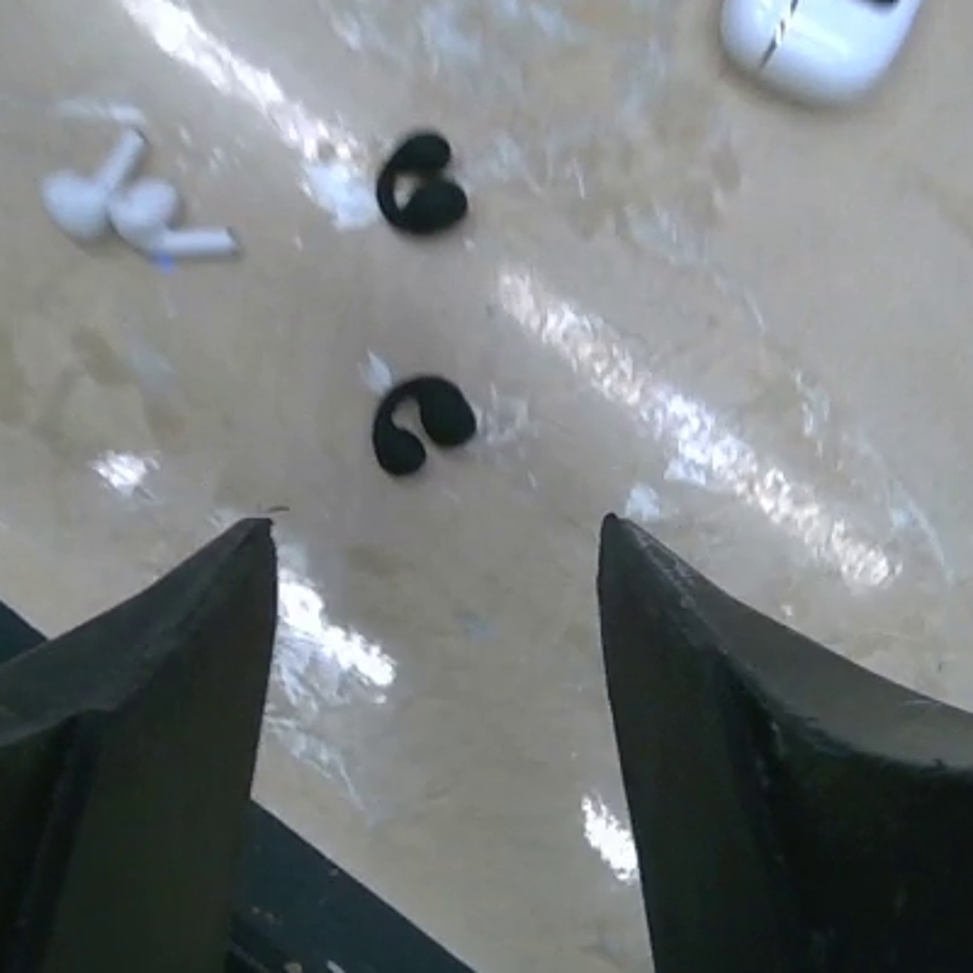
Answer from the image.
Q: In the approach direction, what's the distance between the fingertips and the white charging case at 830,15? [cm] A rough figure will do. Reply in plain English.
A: The white charging case at 830,15 is 14 cm ahead.
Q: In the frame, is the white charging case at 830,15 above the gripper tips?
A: Yes.
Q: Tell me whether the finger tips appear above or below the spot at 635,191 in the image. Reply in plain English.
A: In the image, the finger tips are below the spot at 635,191.
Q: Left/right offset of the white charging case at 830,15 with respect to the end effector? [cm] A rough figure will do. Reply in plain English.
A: About 9 cm right, I think.
